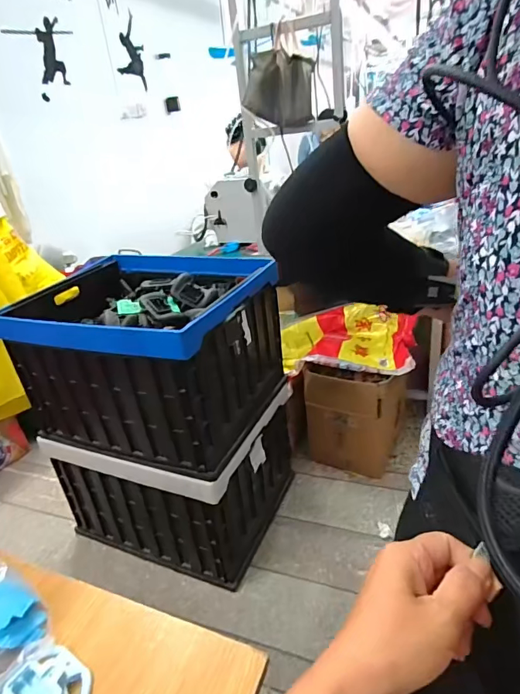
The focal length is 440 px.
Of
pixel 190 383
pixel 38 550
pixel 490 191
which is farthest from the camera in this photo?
pixel 38 550

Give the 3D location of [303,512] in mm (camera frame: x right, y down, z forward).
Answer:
(145, 551, 1468)

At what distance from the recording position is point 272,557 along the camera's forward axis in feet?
4.41

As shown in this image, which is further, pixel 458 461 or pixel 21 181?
pixel 21 181

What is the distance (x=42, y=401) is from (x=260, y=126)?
3.504 ft

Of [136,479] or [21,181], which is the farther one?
[21,181]

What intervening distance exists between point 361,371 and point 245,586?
74.2 centimetres

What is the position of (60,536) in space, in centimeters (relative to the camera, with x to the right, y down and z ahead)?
(-66.6, 63.0, 147.1)

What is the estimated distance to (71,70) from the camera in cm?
222.3

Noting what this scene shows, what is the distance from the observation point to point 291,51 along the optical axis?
1339mm

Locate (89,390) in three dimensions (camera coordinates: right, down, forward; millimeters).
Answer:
(-441, 113, 1138)

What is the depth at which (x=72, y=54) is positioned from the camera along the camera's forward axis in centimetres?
222.4

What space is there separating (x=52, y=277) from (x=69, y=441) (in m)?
0.84

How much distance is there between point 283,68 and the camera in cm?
133.6

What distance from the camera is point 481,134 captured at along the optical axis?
10.67 inches

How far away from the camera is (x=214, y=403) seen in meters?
1.06

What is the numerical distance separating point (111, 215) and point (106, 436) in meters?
1.77

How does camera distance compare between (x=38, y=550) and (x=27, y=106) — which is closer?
(x=38, y=550)

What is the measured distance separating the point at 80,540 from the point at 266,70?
5.250ft

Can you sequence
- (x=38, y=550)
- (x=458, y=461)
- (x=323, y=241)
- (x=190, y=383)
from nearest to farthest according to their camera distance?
(x=458, y=461)
(x=323, y=241)
(x=190, y=383)
(x=38, y=550)

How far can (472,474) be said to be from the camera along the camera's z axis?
34.5 centimetres

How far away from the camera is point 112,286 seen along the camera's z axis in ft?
4.78

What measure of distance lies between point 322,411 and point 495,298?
129.0cm
